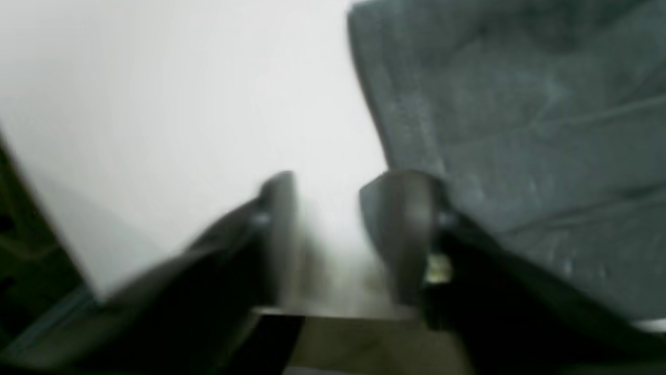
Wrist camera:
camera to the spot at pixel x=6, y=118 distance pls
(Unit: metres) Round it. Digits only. 0.19
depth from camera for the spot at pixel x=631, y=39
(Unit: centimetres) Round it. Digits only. 11
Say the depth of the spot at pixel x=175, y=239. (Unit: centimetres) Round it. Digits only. 19
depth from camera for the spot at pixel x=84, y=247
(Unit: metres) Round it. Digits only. 0.22
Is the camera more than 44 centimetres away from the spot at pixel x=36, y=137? no
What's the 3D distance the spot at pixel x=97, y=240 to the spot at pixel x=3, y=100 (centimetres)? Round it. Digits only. 9
